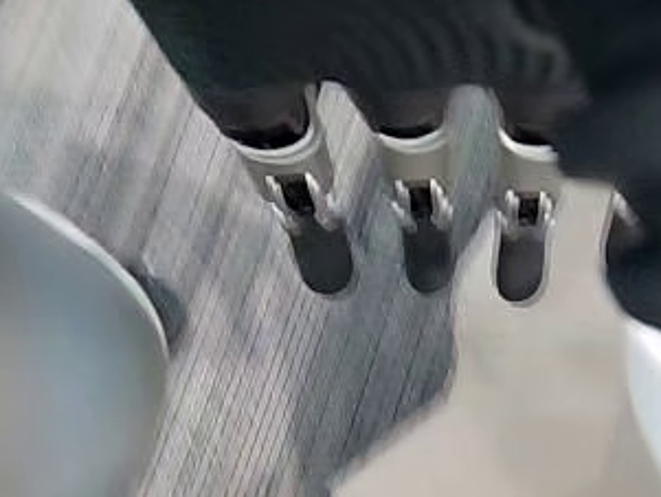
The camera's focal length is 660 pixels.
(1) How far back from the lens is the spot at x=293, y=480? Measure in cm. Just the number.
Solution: 52.7
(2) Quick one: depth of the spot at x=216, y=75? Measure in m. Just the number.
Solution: 0.088
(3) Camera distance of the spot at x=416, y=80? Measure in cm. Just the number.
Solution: 7.9
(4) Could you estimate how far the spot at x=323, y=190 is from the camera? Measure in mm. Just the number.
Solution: 158
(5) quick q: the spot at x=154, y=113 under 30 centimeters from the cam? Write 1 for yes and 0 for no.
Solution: 0
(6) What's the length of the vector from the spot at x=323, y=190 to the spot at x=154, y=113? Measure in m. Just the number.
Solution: 0.420
